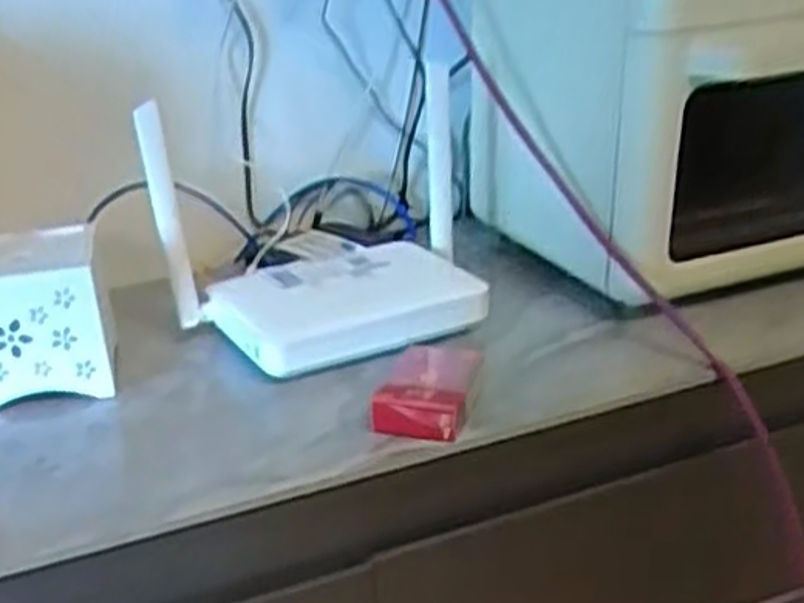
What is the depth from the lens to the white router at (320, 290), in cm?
76.2
